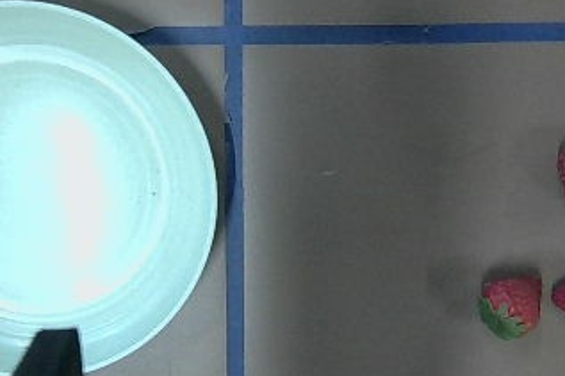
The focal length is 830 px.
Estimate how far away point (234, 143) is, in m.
0.438
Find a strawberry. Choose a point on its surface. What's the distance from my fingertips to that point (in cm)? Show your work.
Where the fingertips would meet: pixel (330, 351), depth ≈ 15.9 cm
Strawberry: pixel (512, 300), depth ≈ 42.4 cm
Ahead = object depth - fingertip depth = 42.4 - 15.9 = 26.5 cm
Right of the fingertips ≈ 11.1 cm
Down from the fingertips ≈ 3.8 cm
Total distance = √(ahead² + right² + down²) = √(26.5² + 11.1² + 3.8²) = 29.0 cm
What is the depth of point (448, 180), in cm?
44.0
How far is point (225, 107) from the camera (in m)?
0.435
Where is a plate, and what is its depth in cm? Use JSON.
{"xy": [25, 179], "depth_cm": 43.8}
